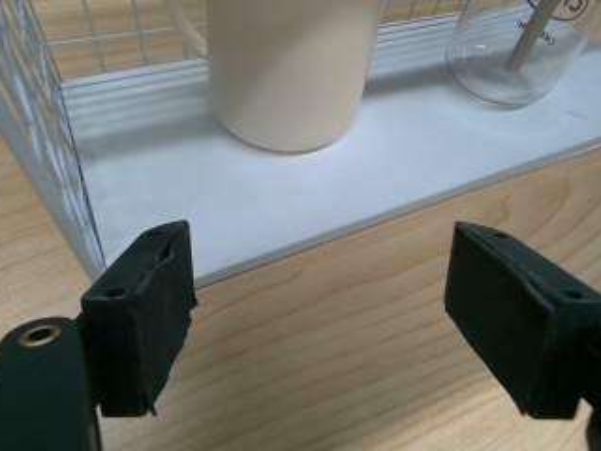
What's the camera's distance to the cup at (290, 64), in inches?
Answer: 7 inches.
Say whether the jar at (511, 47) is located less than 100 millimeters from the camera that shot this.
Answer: No.
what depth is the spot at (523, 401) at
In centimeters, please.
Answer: 8 centimeters.
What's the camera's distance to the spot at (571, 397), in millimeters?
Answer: 73 millimeters.
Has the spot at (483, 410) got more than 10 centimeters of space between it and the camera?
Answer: Yes.
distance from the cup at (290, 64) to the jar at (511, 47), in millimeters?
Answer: 139 millimeters.
